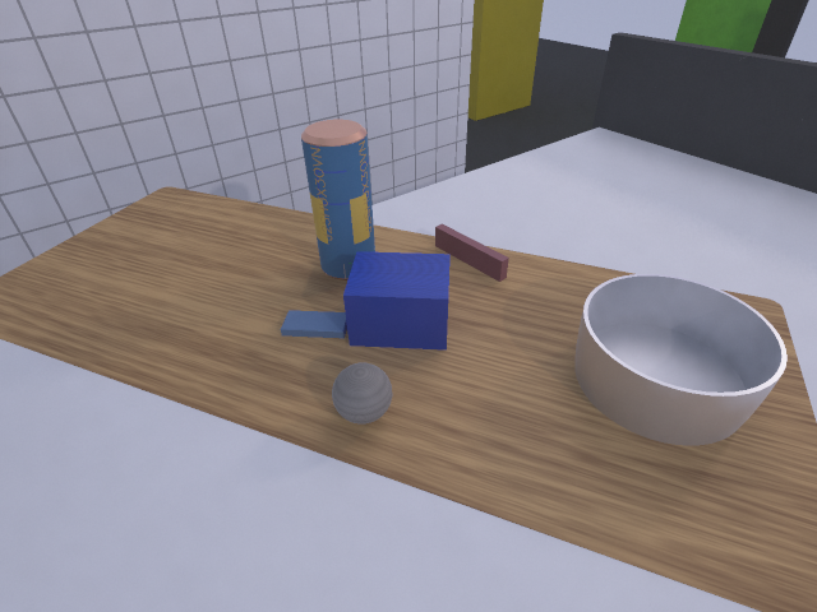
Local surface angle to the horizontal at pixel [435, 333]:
90 degrees
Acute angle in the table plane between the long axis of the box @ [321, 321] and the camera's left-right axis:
5 degrees
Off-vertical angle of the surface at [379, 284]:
90 degrees
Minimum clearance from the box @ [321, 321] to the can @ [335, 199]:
5.3 cm
